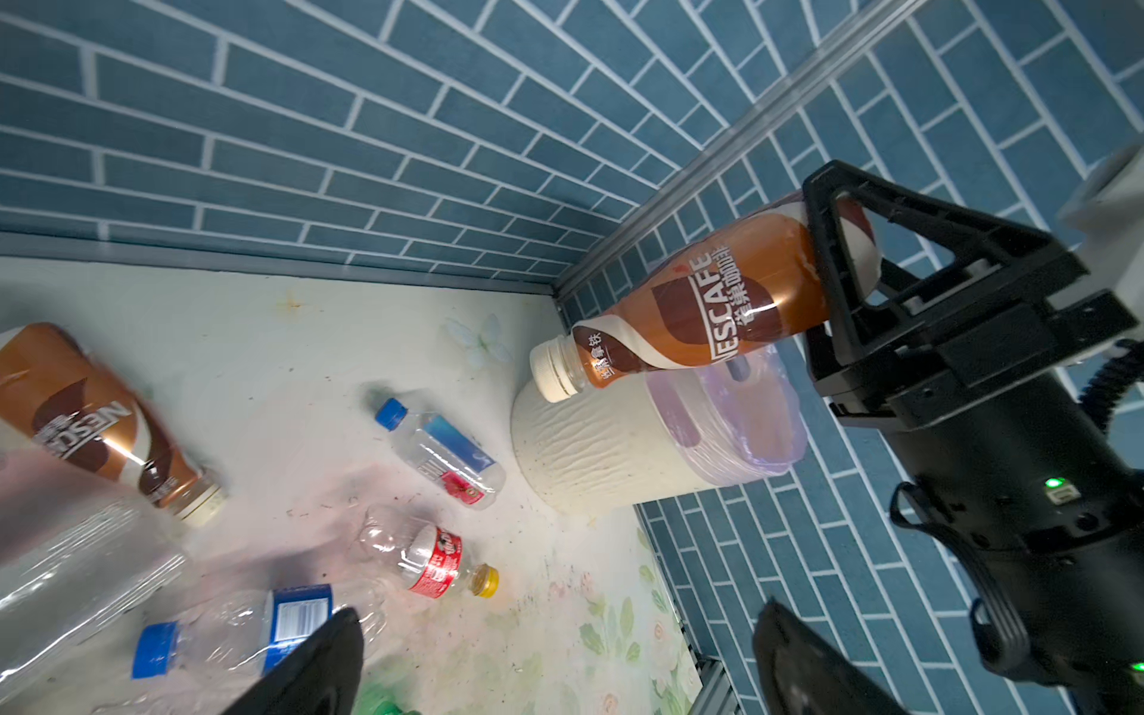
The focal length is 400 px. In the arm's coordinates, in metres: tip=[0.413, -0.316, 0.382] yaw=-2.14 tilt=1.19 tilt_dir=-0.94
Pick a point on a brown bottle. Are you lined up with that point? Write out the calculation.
Brown bottle: at (81, 410)
Where the gripper would land if lowered vertically: (259, 659)
Error right in the image ~ -0.151 m
Error up in the image ~ 0.135 m
Image right, in the arm's axes = (cos(yaw), sin(yaw)) = (cos(-2.14), sin(-2.14)) = (-0.539, -0.842)
Image up, in the arm's axes = (-sin(yaw), cos(yaw)) = (0.842, -0.539)
Move = error right * image right + error up * image up = -0.151 * (-0.539, -0.842) + 0.135 * (0.842, -0.539) = (0.195, 0.054) m
New position = tip + move = (0.413, -0.316) + (0.195, 0.054) = (0.608, -0.262) m
Distance to move = sqrt(0.195**2 + 0.054**2) = 0.202 m
Lined up (within 0.02 m)? 0.202 >= 0.02, so no
